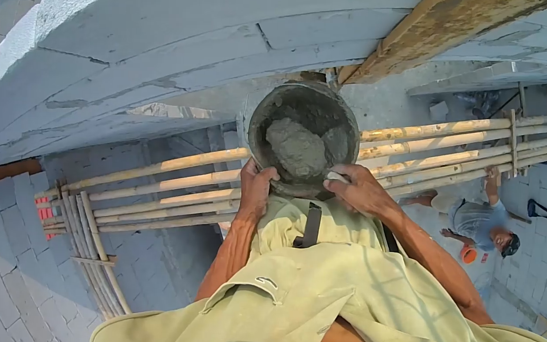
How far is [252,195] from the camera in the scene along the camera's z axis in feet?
1.76

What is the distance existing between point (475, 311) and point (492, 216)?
1787 mm

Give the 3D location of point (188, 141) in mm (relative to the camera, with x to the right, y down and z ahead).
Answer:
(-1151, -377, 3511)

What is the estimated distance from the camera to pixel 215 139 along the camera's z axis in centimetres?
356.5

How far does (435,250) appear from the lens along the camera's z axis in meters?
0.39

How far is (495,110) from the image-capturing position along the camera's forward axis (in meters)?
2.42

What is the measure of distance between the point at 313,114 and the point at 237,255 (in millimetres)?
383

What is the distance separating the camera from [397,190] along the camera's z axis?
54.82 inches

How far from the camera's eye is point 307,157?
0.55 m

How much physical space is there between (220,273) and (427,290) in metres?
0.33

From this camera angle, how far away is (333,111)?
61.7 cm

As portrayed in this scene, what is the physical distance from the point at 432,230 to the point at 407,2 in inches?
111.14

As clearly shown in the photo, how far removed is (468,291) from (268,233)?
37.3 cm

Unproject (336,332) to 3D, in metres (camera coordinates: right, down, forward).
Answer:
(0.054, 0.155, 0.222)

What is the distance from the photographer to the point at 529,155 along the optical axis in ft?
4.02

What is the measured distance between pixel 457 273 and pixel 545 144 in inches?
72.32

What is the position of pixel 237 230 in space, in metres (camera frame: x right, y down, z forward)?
(-0.070, 0.113, 0.509)

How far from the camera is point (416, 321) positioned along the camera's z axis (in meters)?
0.21
